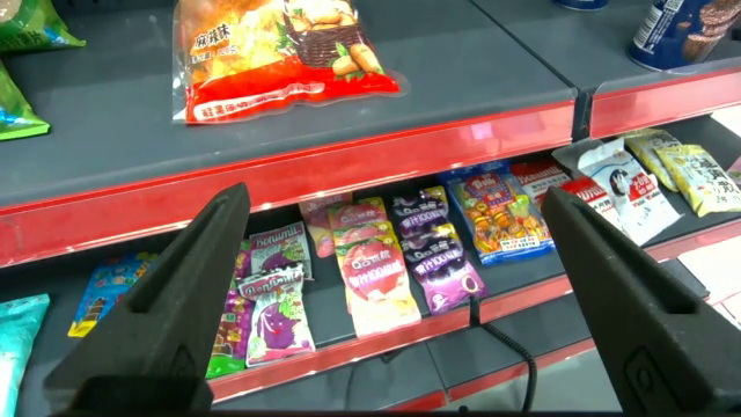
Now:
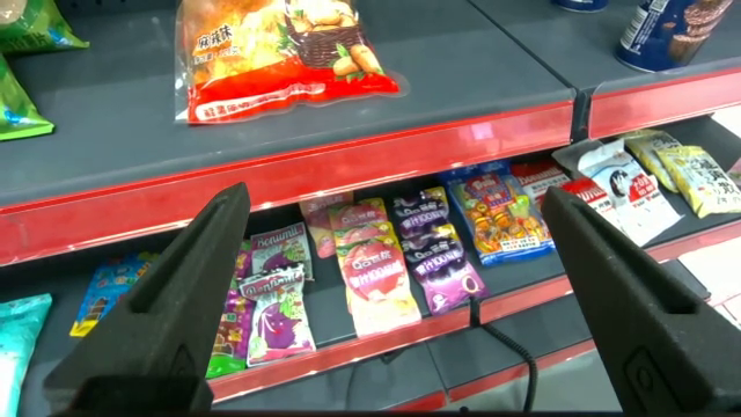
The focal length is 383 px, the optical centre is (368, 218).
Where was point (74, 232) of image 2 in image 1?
[72, 233]
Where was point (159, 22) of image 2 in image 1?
[156, 20]
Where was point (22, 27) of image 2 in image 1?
[17, 25]
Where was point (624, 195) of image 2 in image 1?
[624, 194]
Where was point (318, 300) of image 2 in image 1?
[318, 300]
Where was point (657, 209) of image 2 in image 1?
[656, 208]
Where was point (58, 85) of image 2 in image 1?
[54, 84]
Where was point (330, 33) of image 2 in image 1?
[329, 31]
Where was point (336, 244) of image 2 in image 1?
[335, 244]
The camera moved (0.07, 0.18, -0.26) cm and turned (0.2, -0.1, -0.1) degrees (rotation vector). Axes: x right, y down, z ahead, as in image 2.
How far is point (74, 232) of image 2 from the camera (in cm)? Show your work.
Same point in image 1: (72, 233)
Lens distortion: small
With the camera's turn undone = (72, 233) rotated by (-0.2, 0.1, 0.1) degrees = (73, 234)
Shift in y = 234 − 232 = 2 px, too small to triangulate
Depth ≈ 27.8 cm
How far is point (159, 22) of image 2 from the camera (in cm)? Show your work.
Same point in image 1: (156, 20)
Lens distortion: small
With the camera's turn undone = (156, 20) rotated by (-0.2, 0.1, 0.1) degrees = (158, 22)
Shift in x = 158 − 159 = -1 px, too small to triangulate
Depth ≈ 43.6 cm
